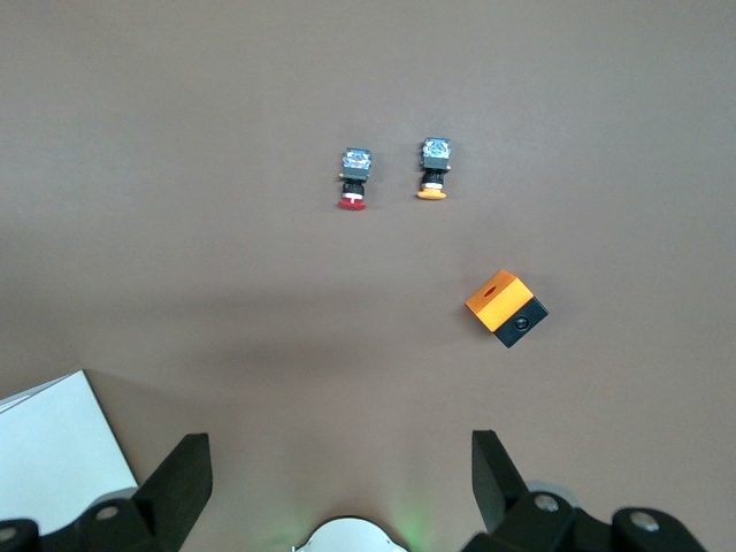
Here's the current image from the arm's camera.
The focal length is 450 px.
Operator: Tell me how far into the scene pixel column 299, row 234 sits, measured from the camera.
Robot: 63.8 cm
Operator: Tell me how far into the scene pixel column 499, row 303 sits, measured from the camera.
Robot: 57.1 cm
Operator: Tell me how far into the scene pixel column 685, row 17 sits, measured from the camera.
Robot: 58.1 cm
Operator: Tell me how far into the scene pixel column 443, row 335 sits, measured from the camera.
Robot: 65.8 cm
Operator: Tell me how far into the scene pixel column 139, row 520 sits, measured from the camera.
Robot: 10.2 cm
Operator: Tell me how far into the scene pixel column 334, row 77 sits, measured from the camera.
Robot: 60.1 cm
